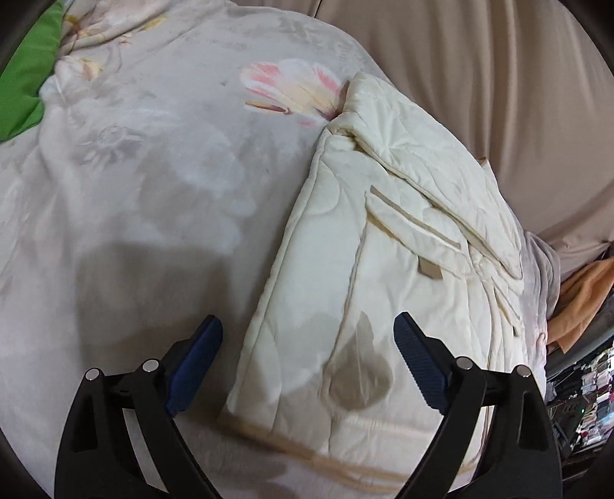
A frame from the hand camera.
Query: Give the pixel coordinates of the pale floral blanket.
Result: (134,200)
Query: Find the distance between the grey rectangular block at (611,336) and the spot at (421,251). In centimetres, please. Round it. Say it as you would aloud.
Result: not in view
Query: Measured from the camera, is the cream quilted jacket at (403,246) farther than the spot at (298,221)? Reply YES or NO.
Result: YES
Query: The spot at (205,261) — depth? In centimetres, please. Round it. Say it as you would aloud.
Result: twelve centimetres
